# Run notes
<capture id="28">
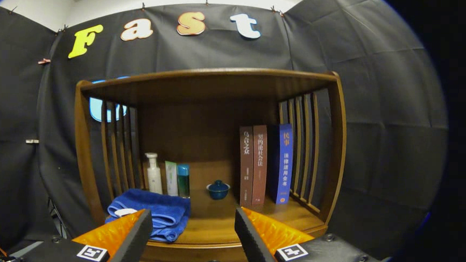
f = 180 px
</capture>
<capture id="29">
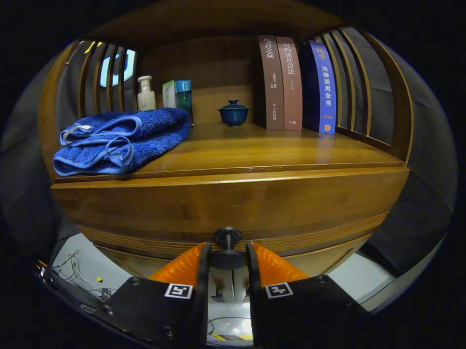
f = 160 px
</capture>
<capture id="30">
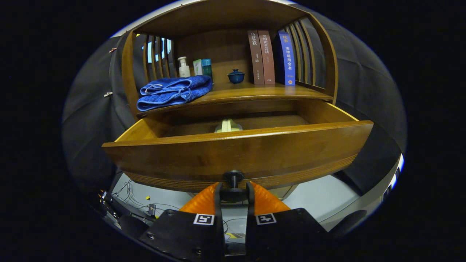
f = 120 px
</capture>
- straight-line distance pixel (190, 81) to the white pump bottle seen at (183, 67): 0.243 m.
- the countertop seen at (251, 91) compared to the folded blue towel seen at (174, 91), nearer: The folded blue towel.
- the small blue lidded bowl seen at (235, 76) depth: 0.392 m.
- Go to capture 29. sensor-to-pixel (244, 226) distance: 0.130 m.
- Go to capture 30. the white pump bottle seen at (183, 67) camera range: 0.368 m.
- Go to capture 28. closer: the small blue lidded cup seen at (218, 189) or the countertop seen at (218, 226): The countertop.
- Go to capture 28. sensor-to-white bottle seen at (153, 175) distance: 0.492 m.
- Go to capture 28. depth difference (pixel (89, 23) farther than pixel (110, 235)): 0.718 m.
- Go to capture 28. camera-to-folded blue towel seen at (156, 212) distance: 0.318 m.
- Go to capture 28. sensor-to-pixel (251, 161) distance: 0.489 m.
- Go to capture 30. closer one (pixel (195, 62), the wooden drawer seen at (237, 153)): The wooden drawer seen at (237, 153).
